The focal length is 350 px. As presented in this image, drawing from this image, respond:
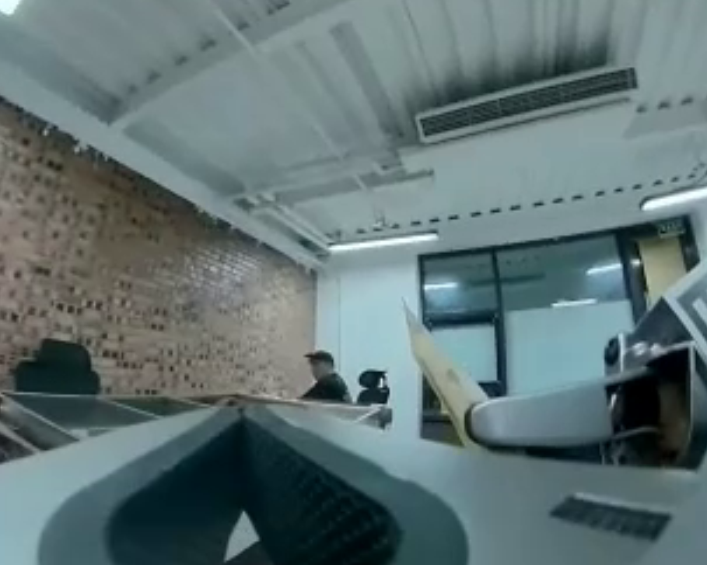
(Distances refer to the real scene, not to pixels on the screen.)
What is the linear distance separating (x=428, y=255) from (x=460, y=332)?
4.954 feet

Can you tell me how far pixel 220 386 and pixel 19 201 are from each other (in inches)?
126.59

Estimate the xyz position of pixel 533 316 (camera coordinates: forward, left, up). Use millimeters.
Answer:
(6258, -3158, -634)

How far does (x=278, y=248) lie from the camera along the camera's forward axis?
223.76 inches

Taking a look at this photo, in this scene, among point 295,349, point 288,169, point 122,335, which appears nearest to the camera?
point 122,335

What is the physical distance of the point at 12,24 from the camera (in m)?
1.514

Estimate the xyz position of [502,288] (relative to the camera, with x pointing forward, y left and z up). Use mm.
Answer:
(6417, -2666, -140)

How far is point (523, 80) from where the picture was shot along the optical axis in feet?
10.113

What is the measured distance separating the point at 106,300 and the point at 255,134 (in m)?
2.397

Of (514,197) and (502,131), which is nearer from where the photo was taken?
(502,131)

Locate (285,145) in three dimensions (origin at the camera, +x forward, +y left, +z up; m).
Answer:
(3.876, 0.748, 1.603)

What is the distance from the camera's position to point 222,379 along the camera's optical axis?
433.2cm

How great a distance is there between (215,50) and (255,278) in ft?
11.092

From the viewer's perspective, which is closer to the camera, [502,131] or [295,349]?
[502,131]

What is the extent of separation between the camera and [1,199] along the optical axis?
1746 mm

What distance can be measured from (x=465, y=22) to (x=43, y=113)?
365.7cm

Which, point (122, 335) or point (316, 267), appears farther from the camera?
point (316, 267)

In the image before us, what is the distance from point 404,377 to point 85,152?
19.143 ft

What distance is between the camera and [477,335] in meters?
6.408

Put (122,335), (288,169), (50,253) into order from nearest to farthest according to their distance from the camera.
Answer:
(50,253)
(122,335)
(288,169)

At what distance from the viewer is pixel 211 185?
164.91 inches

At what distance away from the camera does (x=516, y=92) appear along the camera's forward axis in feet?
9.208

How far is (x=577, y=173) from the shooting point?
187.34 inches
